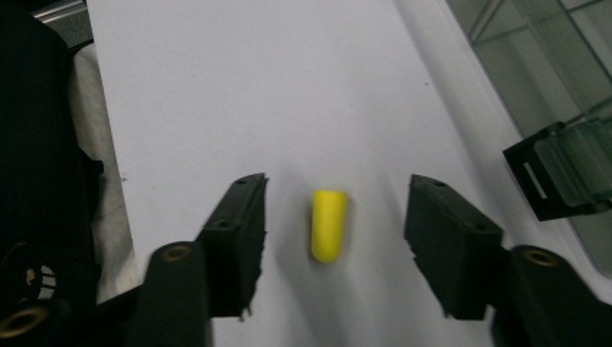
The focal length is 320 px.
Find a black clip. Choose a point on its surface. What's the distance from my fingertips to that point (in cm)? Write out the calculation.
Where the fingertips would meet: pixel (330, 191), depth: about 11.2 cm
Black clip: pixel (559, 177), depth: about 9.0 cm
Forward = object depth - fingertip depth = 9.0 - 11.2 = -2.2 cm
Right of the fingertips: about 6.5 cm
Down from the fingertips: about -0.5 cm
Straight-line distance = sqrt(forward^2 + right^2 + down^2) = sqrt((-2.2)^2 + 6.5^2 + (-0.5)^2) = 6.9 cm
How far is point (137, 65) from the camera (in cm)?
14.3
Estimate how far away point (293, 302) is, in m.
0.113
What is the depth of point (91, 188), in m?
0.208
